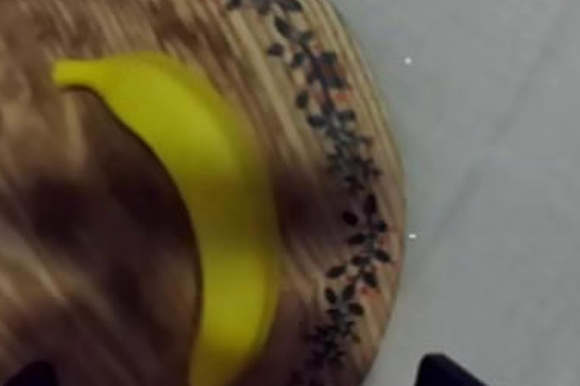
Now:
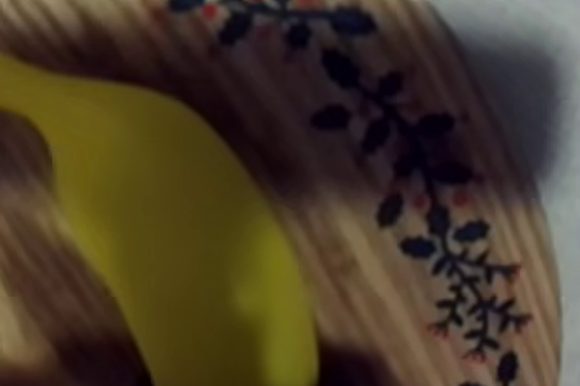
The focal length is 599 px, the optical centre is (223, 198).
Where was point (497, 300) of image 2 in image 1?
[362, 157]
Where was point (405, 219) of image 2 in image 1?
[309, 105]
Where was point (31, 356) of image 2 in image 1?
[88, 180]
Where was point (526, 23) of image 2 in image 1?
[384, 17]
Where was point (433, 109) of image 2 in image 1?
[327, 49]
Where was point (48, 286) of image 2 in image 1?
[110, 133]
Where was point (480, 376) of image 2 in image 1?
[354, 207]
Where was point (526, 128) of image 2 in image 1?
[382, 71]
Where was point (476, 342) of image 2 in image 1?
[351, 184]
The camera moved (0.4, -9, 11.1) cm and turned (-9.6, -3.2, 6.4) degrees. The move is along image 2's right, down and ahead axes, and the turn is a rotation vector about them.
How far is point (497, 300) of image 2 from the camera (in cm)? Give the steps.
Same point in image 1: (362, 157)
Lens distortion: too large to triangulate
Depth ≈ 13.1 cm
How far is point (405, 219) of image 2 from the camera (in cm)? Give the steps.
Same point in image 1: (309, 105)
Lens distortion: too large to triangulate
Depth ≈ 12.9 cm
